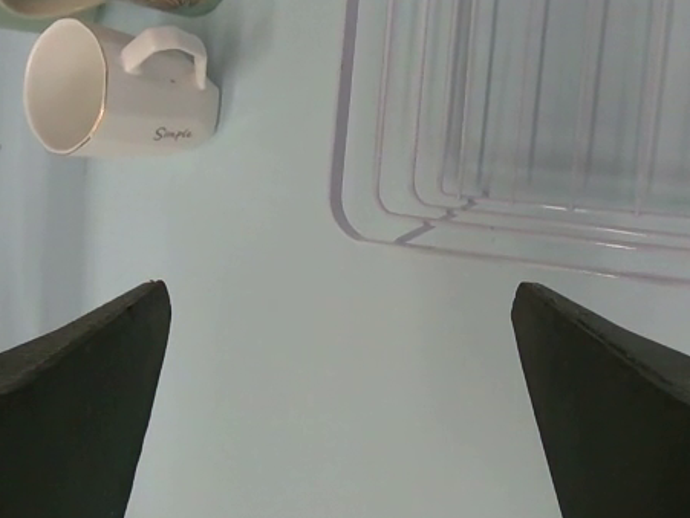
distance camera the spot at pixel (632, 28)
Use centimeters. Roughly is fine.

Approximately 30 centimeters.

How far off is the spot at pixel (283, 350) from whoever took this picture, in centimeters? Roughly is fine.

Approximately 43 centimeters.

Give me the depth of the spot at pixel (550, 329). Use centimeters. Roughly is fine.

Approximately 13 centimeters.

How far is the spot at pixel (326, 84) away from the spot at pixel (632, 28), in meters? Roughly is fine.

Approximately 0.19 meters.

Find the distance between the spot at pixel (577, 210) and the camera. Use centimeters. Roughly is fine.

Approximately 32 centimeters.

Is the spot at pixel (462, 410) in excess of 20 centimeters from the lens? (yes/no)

Yes.

